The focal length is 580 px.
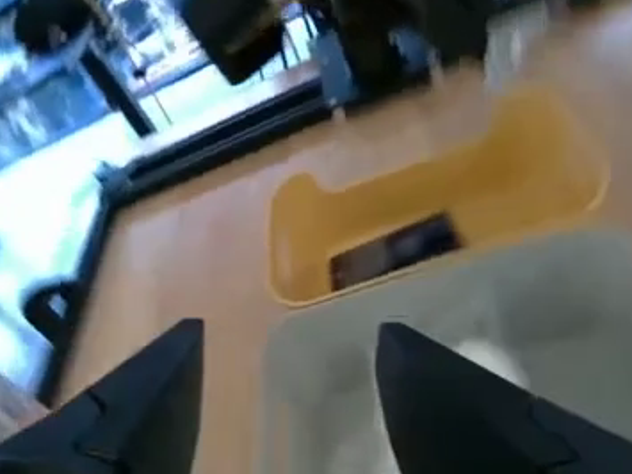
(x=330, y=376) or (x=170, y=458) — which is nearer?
(x=170, y=458)

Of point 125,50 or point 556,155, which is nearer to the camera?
point 556,155

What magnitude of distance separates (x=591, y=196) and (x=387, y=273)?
0.465 feet

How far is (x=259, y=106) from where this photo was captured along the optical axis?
718 mm

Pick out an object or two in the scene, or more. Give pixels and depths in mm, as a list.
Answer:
- orange tray (444, 211): 468 mm

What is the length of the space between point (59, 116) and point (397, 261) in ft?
11.439

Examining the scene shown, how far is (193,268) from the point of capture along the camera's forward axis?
559 mm

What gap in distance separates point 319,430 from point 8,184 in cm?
376.4

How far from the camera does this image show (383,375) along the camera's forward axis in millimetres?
104

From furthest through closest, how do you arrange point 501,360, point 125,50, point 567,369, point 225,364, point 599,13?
point 125,50 → point 599,13 → point 225,364 → point 567,369 → point 501,360

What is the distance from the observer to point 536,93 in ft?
1.303

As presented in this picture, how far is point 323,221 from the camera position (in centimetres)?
47.3

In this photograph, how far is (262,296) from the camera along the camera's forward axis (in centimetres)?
48.9

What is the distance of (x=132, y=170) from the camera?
74.2cm

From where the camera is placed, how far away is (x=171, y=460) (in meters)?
0.076

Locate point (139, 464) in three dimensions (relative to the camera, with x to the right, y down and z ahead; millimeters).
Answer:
(-19, 25, 61)

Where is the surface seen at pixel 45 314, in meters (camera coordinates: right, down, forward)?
(-0.292, 0.084, 0.587)

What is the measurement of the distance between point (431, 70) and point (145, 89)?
6.796ft
